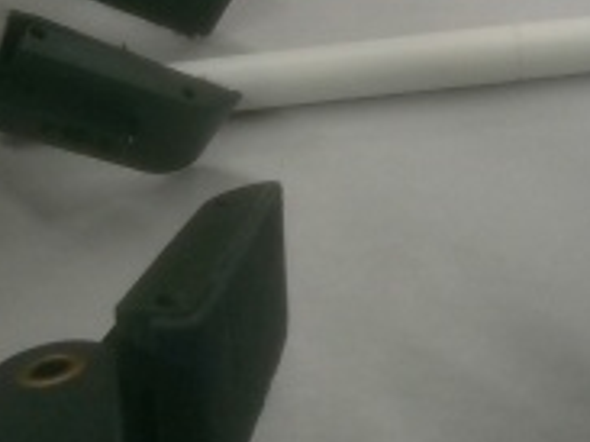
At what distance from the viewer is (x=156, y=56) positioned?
184mm

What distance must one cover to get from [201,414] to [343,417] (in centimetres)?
6.1

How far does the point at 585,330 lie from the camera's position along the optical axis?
12.3 cm

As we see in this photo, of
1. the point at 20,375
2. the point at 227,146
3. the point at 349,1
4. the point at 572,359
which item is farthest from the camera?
the point at 349,1

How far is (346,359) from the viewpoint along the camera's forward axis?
0.130 metres

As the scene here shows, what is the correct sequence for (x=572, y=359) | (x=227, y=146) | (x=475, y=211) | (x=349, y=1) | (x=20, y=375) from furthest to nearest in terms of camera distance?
(x=349, y=1)
(x=227, y=146)
(x=475, y=211)
(x=572, y=359)
(x=20, y=375)

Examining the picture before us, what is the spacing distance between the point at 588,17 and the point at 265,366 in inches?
4.59

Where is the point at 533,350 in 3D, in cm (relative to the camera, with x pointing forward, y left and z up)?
(12.3, -4.3, -2.4)

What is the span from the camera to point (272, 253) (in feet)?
0.296

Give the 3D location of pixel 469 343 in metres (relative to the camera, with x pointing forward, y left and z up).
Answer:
(0.126, -0.032, -0.022)

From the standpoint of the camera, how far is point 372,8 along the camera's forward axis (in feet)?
0.595

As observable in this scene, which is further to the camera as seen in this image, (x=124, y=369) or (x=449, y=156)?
(x=449, y=156)

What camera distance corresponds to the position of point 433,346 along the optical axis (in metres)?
0.128

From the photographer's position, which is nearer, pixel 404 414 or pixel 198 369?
pixel 198 369

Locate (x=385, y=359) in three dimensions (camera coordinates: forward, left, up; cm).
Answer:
(12.8, -1.7, -2.5)

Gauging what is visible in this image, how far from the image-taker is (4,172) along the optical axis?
17.2cm

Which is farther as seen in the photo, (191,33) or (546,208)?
(191,33)

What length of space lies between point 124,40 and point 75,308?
3.03 inches

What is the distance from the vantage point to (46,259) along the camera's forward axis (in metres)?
0.156

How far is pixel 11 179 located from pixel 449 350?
10.6 centimetres

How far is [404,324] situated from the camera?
131mm

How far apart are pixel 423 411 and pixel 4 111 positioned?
0.090 m
